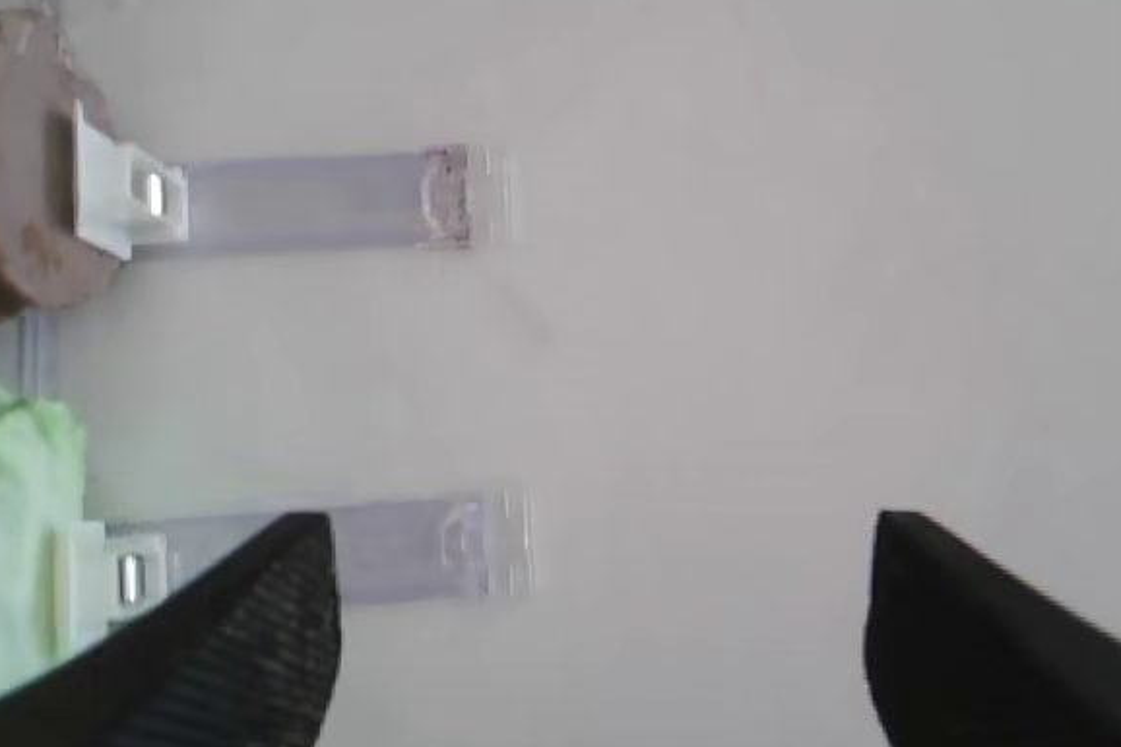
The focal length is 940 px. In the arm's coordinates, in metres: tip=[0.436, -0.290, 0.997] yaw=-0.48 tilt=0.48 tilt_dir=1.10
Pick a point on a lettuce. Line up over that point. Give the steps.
Lettuce: pixel (16, 507)
Spot straight below the gripper: (599, 514)
Offset right in the image ≈ -0.159 m
Offset up in the image ≈ 0.005 m
Image right, in the arm's axes = (cos(yaw), sin(yaw)) = (cos(-0.48), sin(-0.48)) = (0.887, -0.462)
Image up, in the arm's axes = (-sin(yaw), cos(yaw)) = (0.462, 0.887)
Move = offset right × image right + offset up × image up = -0.159 × (0.887, -0.462) + 0.005 × (0.462, 0.887) = (-0.139, 0.078) m
Goal = tip + move = (0.436, -0.290) + (-0.139, 0.078) = (0.297, -0.212) m
Length of the move = √((-0.139)² + 0.078²) = 0.159 m
Already lined up (within 0.02 m)? 0.159 ≥ 0.02, so no
